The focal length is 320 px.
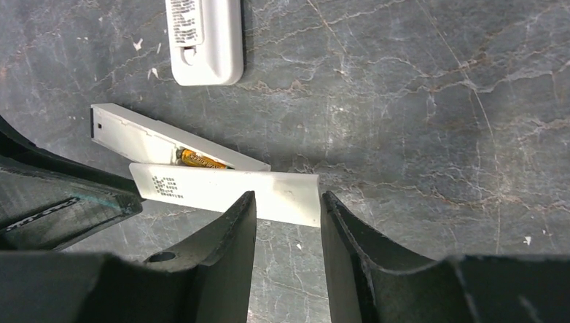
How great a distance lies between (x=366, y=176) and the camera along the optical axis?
0.547 feet

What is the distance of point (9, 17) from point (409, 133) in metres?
0.392

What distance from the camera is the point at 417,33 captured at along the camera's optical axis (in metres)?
0.140

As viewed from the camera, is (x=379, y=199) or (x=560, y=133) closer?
(x=560, y=133)

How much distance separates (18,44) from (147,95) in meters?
0.192

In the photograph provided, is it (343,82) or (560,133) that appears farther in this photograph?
(343,82)

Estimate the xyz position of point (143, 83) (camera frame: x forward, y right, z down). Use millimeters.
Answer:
(238, -106, -58)

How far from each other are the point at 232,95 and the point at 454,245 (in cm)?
15.0

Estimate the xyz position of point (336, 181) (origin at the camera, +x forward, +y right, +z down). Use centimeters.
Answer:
(17.6, 2.9, 1.1)

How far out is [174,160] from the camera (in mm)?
205

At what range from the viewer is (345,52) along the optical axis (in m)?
0.158

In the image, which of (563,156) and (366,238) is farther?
(563,156)

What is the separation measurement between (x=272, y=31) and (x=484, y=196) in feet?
0.449

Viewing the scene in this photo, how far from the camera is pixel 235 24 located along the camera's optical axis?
176mm

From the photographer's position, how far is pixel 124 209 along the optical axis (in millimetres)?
201

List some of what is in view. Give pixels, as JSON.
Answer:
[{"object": "flat white cover", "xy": [240, 186]}]

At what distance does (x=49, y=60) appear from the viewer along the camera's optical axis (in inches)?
11.64

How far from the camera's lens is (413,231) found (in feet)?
0.526
